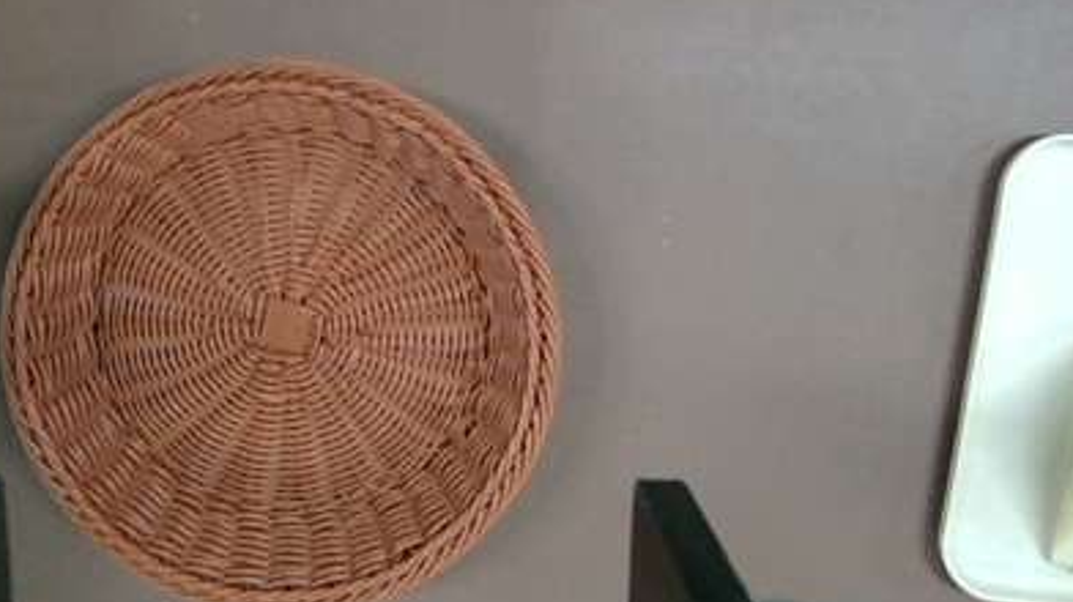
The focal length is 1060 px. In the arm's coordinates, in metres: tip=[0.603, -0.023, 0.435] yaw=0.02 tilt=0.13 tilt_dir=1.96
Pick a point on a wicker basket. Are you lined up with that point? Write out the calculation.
Wicker basket: at (280, 337)
Where the gripper would land: (417, 218)
Gap right in the picture ≈ -0.076 m
Gap up in the picture ≈ -0.066 m
Picture right, in the arm's axes = (cos(yaw), sin(yaw)) = (cos(0.02), sin(0.02)) = (1.000, 0.020)
Picture up, in the arm's axes = (-sin(yaw), cos(yaw)) = (-0.020, 1.000)
Move = gap right × picture right + gap up × picture up = -0.076 × (1.000, 0.020) + (-0.066) × (-0.020, 1.000) = (-0.075, -0.068) m
Target = tip + move = (0.603, -0.023) + (-0.075, -0.068) = (0.528, -0.091) m
Distance to move = √((-0.075)² + (-0.068)²) = 0.101 m
Lined up (within 0.02 m)? 0.101 ≥ 0.02, so no
